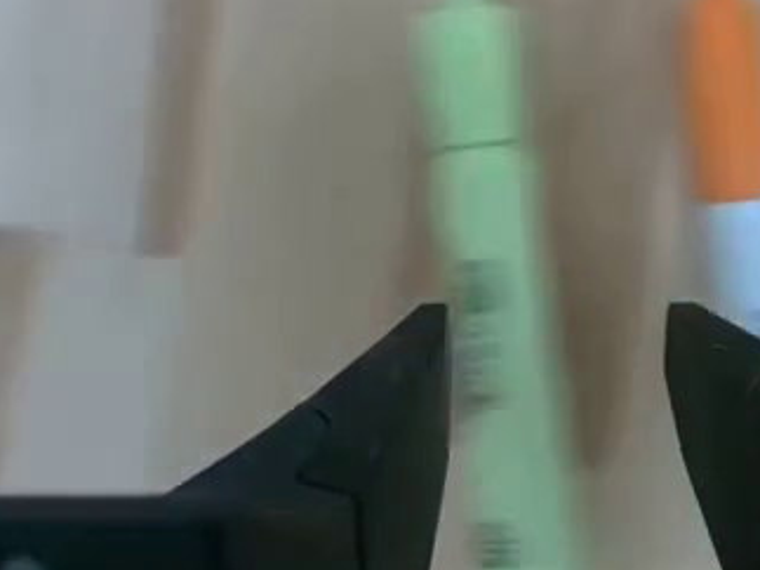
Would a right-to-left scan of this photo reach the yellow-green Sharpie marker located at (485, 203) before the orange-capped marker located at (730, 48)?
no
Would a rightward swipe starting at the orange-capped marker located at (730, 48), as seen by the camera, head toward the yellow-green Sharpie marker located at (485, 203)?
no
